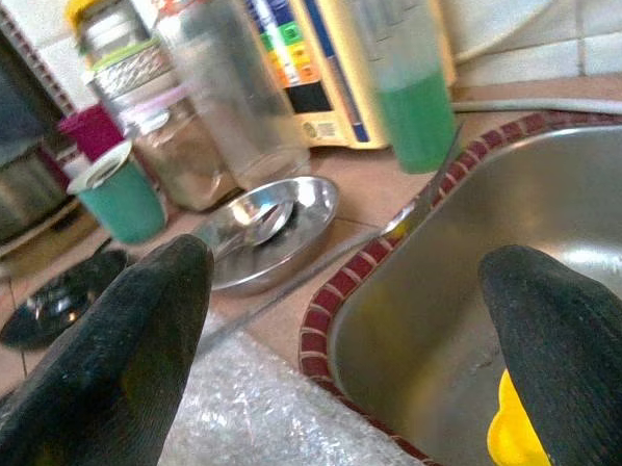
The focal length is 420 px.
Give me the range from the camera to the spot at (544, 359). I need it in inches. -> 2.9 inches
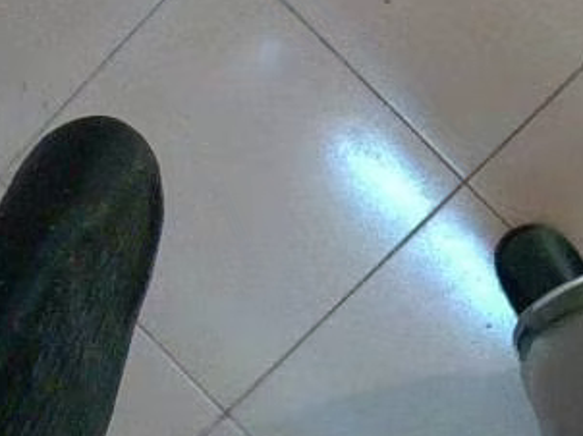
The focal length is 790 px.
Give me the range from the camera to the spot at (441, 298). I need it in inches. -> 26.0 inches
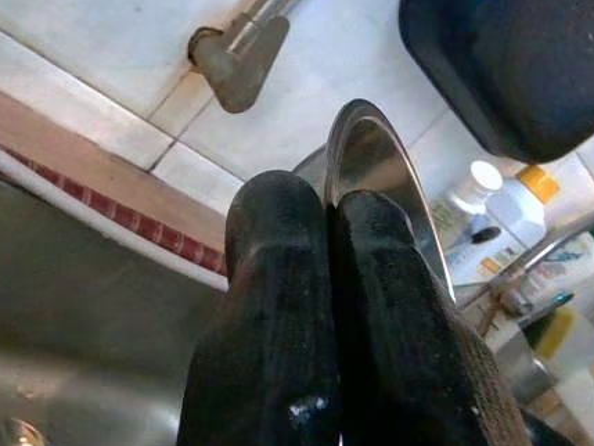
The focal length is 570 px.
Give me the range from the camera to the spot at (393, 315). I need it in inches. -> 2.6 inches
